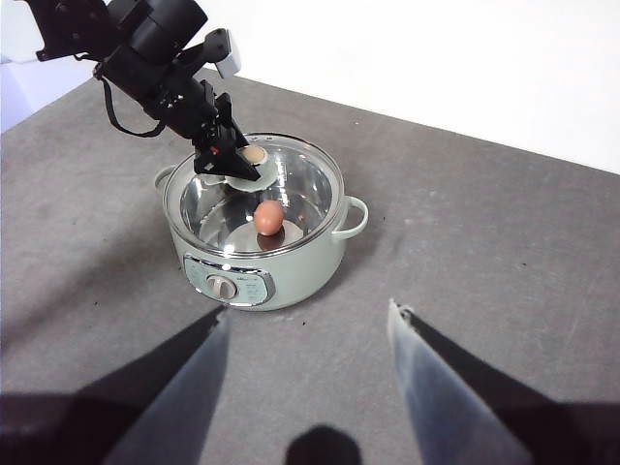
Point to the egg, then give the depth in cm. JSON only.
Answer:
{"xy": [268, 215], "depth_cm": 62.0}

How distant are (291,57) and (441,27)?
32.5 cm

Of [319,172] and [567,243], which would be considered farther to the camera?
[567,243]

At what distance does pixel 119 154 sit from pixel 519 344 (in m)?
0.752

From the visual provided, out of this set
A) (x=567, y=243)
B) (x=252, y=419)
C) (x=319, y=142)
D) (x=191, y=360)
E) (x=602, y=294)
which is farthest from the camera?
(x=319, y=142)

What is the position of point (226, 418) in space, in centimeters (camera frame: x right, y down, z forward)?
(-10.8, 22.0, 51.6)

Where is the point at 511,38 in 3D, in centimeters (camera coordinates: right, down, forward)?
(31.7, -31.8, 72.2)

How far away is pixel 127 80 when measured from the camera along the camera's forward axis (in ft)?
1.373

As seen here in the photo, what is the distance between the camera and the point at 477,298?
0.617 meters

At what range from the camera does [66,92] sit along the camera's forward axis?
3.278 ft

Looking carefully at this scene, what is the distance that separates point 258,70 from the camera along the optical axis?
1001 mm

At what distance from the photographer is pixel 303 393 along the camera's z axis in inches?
20.99

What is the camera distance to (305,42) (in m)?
0.900

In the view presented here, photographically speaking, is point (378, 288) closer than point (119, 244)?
Yes

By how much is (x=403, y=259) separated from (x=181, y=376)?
1.967 ft

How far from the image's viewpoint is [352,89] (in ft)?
3.027

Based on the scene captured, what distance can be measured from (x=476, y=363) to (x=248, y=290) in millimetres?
458

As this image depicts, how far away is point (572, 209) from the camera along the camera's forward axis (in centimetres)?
72.4
